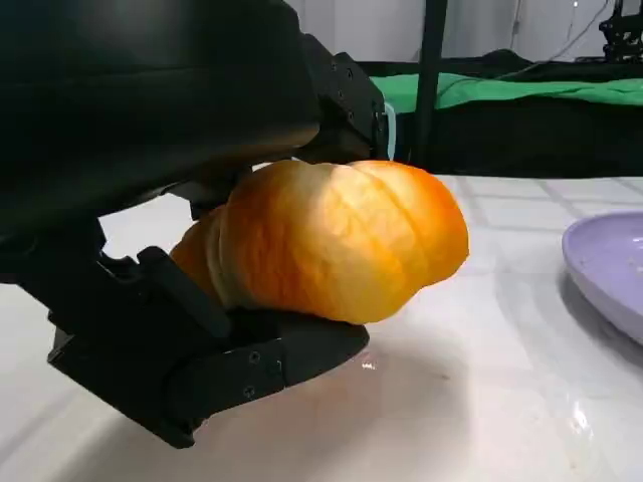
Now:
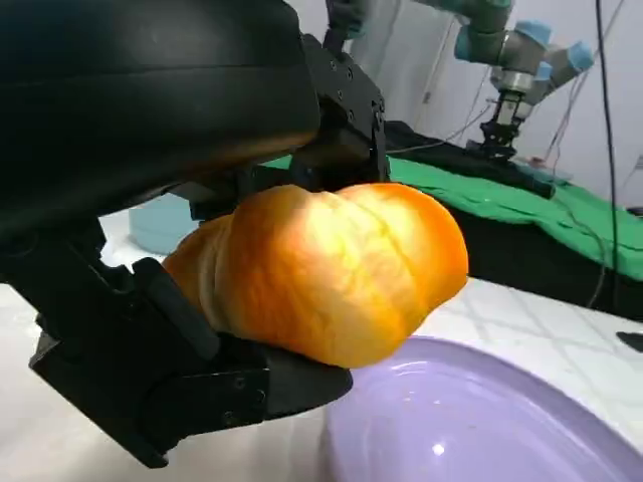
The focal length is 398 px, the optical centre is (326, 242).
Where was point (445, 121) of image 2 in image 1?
[542, 45]
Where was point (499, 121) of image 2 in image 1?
[624, 13]
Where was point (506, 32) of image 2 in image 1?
out of view
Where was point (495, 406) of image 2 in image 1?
out of view
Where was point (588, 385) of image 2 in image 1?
out of view
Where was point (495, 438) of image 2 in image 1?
out of view
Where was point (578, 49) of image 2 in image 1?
out of view
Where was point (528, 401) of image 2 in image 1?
out of view
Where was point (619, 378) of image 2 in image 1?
out of view
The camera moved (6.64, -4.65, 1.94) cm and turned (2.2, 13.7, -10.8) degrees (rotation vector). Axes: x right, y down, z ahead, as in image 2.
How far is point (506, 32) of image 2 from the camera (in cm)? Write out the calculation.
In image 1: out of view, so can't triangulate
Depth ≈ 80.6 cm
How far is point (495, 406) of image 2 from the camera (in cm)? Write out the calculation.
In image 1: out of view, so can't triangulate
Depth ≈ 27.0 cm
